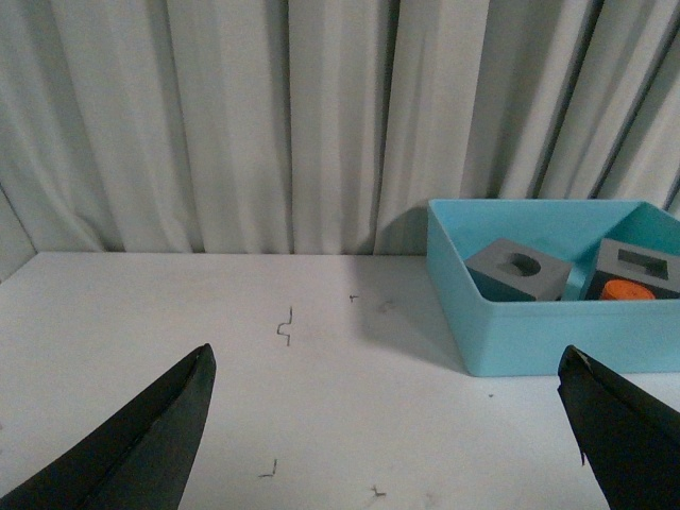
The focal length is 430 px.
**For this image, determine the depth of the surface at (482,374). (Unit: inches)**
The surface at (482,374) sits about 17.2 in away.

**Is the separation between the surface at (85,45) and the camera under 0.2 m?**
Nope.

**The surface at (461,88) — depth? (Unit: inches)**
Somewhere near 19.8 in.

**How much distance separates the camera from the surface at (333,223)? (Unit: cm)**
I'd say 61.3 cm.

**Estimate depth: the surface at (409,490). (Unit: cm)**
The surface at (409,490) sits about 33.8 cm away.

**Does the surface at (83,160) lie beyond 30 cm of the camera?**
Yep.

